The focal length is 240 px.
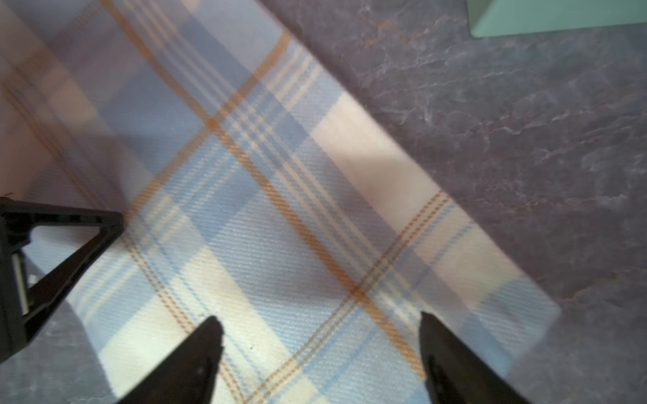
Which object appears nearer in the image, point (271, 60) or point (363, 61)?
point (271, 60)

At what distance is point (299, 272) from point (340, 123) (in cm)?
10.0

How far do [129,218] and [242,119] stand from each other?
0.105 metres

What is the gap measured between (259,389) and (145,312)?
0.300ft

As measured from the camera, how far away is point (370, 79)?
0.190 meters

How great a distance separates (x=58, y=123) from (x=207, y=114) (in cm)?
11.7

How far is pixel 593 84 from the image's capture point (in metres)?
0.181

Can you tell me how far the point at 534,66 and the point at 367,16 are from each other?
0.134 meters

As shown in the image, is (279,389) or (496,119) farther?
(496,119)

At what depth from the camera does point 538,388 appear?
16.4 cm

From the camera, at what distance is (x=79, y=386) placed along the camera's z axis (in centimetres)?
17.8

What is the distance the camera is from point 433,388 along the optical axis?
0.287 ft

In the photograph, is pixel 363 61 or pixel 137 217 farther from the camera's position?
pixel 363 61

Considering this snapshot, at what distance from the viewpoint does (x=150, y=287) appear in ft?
0.527

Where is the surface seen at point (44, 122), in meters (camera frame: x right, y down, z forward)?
(-0.214, -0.056, 0.172)

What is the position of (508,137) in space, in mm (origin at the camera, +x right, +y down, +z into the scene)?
(138, -45, 181)

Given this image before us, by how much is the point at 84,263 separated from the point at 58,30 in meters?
0.190

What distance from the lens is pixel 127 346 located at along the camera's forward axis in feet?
0.524

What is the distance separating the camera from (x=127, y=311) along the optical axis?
161 mm

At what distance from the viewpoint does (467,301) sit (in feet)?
0.542

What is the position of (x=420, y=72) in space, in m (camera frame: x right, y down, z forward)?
(0.077, -0.097, 0.189)
